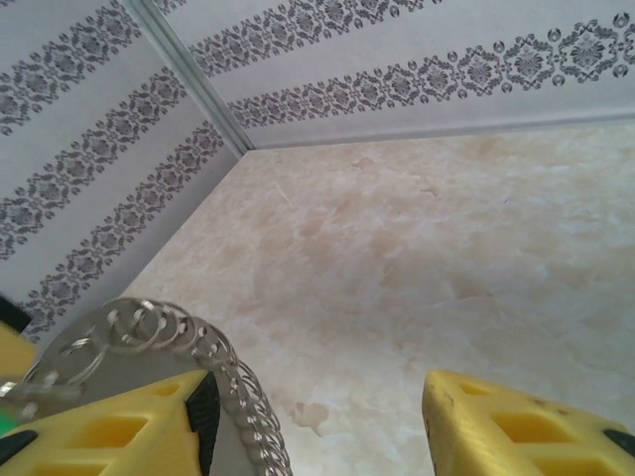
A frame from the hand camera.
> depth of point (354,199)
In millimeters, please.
Roughly 575 mm.
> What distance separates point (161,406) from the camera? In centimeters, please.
It's roughly 7.2 cm from the lens.
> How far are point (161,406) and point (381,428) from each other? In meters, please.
approx 0.306 m
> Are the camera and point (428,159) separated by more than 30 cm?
Yes
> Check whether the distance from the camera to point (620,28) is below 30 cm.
No
